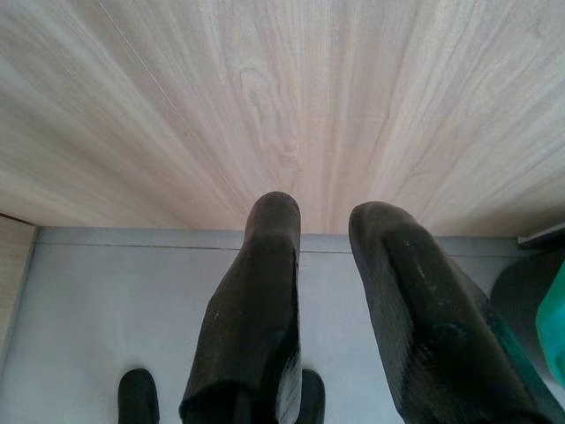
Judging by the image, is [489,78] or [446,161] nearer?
[489,78]

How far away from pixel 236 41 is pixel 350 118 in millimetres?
113

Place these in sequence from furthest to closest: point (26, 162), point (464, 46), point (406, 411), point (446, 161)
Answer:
point (26, 162) > point (446, 161) > point (464, 46) > point (406, 411)

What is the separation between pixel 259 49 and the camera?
0.214 meters

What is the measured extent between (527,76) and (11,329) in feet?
2.966

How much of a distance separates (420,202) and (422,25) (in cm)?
30.8

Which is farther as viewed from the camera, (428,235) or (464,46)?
(464,46)

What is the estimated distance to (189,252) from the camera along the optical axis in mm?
711

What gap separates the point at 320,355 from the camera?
0.633 m

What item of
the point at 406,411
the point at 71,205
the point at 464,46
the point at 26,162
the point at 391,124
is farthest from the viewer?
the point at 71,205

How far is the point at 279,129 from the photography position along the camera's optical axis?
306 millimetres

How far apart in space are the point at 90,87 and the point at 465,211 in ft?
1.521

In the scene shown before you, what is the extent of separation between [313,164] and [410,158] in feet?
0.312

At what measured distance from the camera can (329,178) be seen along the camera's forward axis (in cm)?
40.4

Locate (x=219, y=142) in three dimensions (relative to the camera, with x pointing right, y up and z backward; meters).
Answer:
(-0.060, 0.061, -0.336)

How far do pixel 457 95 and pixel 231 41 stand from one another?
15.5cm

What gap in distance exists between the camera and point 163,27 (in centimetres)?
20.2

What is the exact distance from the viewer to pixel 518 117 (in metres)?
0.263

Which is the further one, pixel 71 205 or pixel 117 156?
pixel 71 205

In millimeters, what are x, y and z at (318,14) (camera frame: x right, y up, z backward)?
(18, 101, -187)

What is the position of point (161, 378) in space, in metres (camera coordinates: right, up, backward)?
(-0.220, -0.309, -0.646)

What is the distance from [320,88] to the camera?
0.248 m

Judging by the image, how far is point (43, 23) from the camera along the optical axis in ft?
0.676
